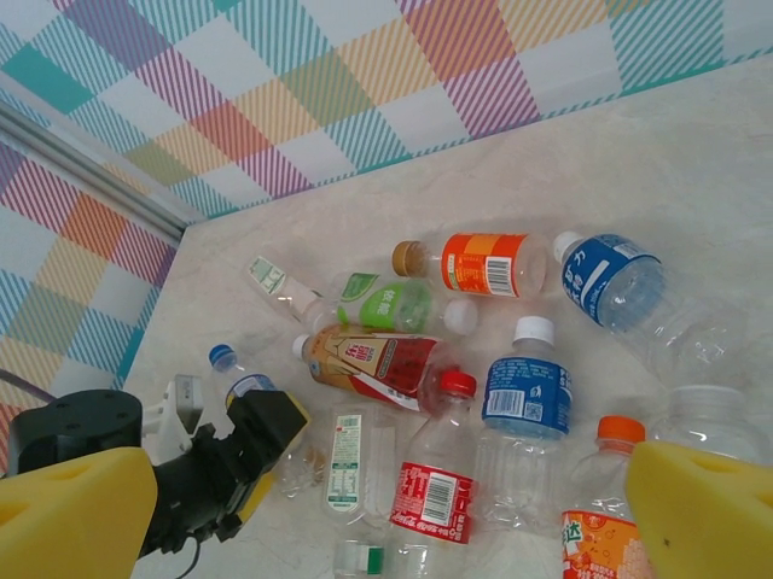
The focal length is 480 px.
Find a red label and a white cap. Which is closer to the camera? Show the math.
Red label: pixel (433, 497), depth ≈ 34.3 cm
White cap: pixel (460, 316), depth ≈ 42.2 cm
Compare the depths: 34.3 < 42.2
Closer to the camera: red label
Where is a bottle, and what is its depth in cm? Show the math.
Position in the image: (428, 537)
Edge pixels: (401, 470), (473, 483)
Apparent span = √((473 − 401)² + (483 − 470)²) = 73 px
True span ≈ 5.5 cm
Depth = focal length × true span / apparent span = 480 × 5.5 / 73 = 36.2 cm
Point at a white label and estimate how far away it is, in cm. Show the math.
Position in the image: (344, 458)
Edge pixels: (343, 512), (345, 415)
Apparent span = √((345 − 343)² + (512 − 415)²) = 97 px
True span ≈ 7.7 cm
Depth = focal length × true span / apparent span = 480 × 7.7 / 97 = 38.1 cm
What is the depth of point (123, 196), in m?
0.821
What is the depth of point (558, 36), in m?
0.464
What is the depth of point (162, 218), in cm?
87.6
